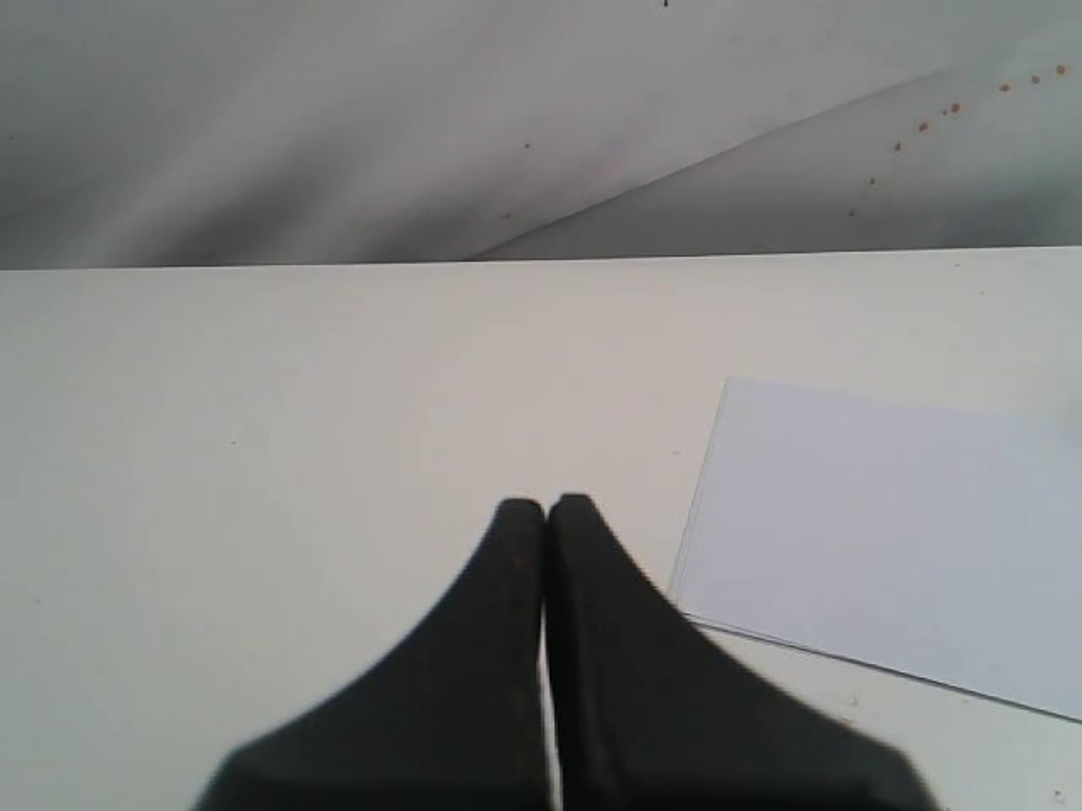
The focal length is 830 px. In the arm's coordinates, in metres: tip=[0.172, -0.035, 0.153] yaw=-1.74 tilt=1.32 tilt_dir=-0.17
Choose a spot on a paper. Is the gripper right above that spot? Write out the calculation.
Paper: at (903, 539)
Where the gripper would land: below the picture
Error right in the picture: about 0.181 m
Error up in the picture: about 0.215 m
Picture right, in the arm's axes = (cos(yaw), sin(yaw)) = (cos(-1.74), sin(-1.74)) = (-0.168, -0.986)
Picture up, in the arm's axes = (-sin(yaw), cos(yaw)) = (0.986, -0.168)
Move = error right * picture right + error up * picture up = 0.181 * (-0.168, -0.986) + 0.215 * (0.986, -0.168) = (0.182, -0.215) m
New position = tip + move = (0.172, -0.035) + (0.182, -0.215) = (0.354, -0.250) m
Distance to move = sqrt(0.182^2 + (-0.215)^2) = 0.282 m
Lined up (within 0.02 m)? 0.282 >= 0.02, so no
